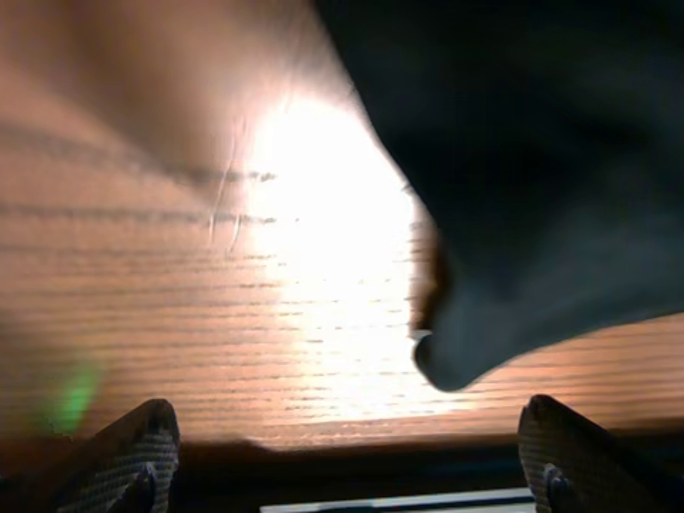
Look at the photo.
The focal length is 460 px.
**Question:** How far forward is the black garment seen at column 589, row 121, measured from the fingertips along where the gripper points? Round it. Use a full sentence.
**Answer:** Projected onto the approach axis, the distance from the fingertips to the black garment seen at column 589, row 121 comes to 5 centimeters.

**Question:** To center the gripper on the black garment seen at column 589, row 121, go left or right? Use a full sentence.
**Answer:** Relative to the end effector, the black garment seen at column 589, row 121 falls on the right.

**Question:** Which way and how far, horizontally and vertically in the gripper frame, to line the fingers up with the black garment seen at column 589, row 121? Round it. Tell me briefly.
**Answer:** It's 6 centimeters to the right and 5 centimeters up.

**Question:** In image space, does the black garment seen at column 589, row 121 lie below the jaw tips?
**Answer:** No.

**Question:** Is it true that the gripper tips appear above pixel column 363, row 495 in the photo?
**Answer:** Yes.

